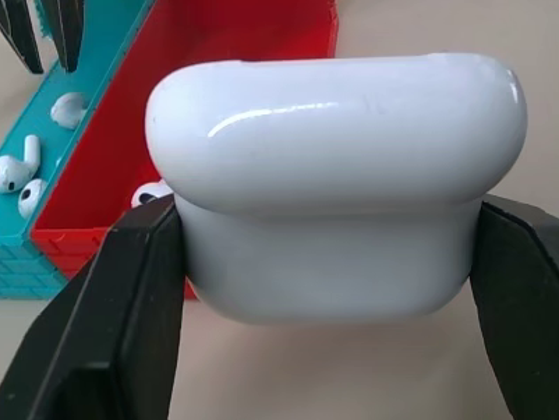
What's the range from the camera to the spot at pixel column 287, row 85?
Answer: About 75 mm
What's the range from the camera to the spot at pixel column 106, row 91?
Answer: About 183 mm
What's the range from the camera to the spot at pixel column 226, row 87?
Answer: About 76 mm
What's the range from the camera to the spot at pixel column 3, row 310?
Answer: About 172 mm
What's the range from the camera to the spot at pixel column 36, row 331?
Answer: About 66 mm
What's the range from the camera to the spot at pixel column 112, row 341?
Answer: About 63 mm
